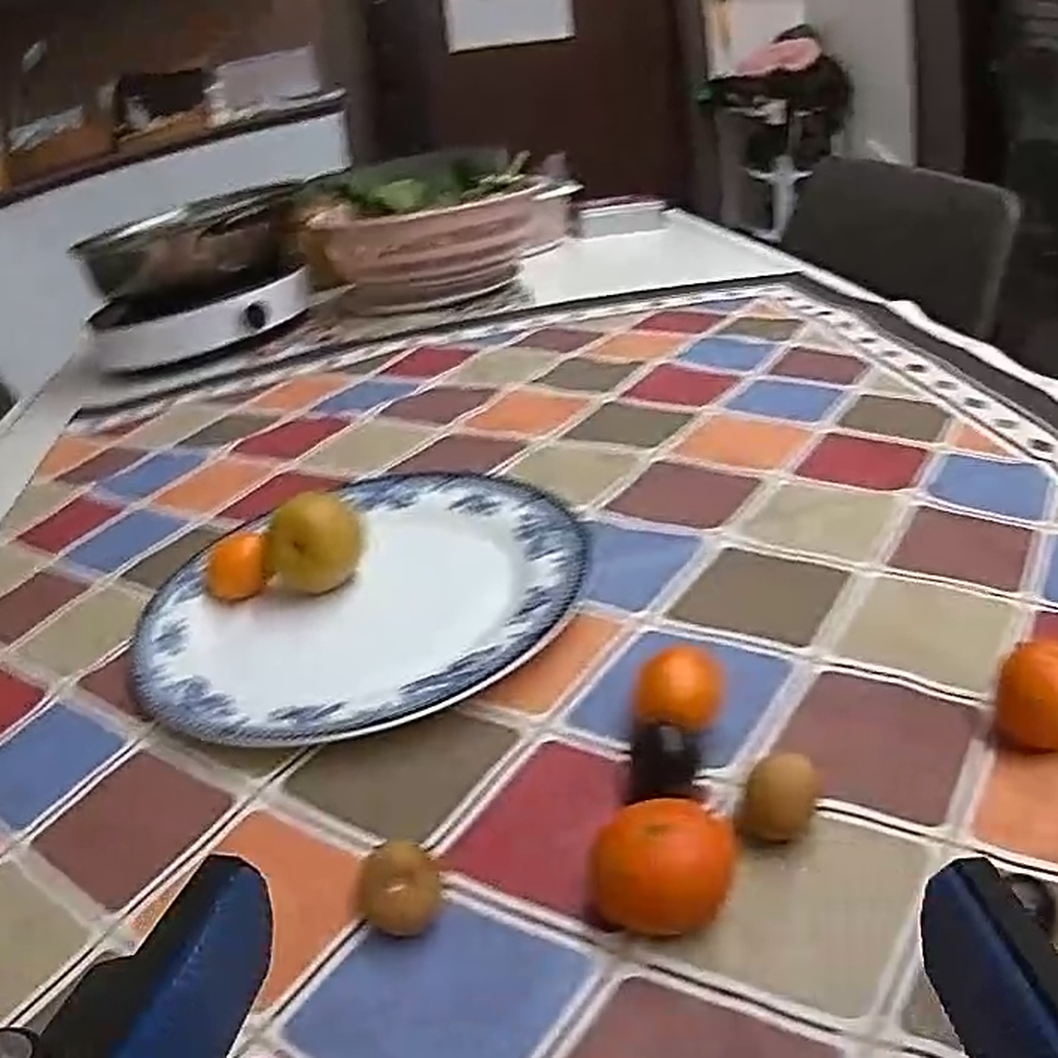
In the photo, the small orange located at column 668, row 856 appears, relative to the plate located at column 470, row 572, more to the right.
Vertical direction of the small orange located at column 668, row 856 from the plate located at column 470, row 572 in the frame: down
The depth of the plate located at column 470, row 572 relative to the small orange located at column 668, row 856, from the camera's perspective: farther.
